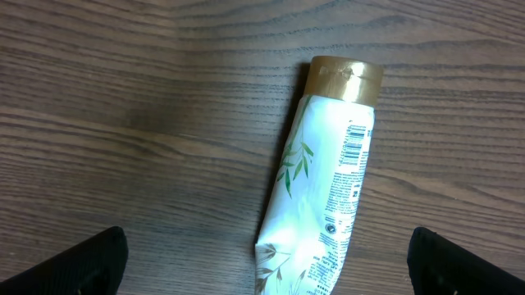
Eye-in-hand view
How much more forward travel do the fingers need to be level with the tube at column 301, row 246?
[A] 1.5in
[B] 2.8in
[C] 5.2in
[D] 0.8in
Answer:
B
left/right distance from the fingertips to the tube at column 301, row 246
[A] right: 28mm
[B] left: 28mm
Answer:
A
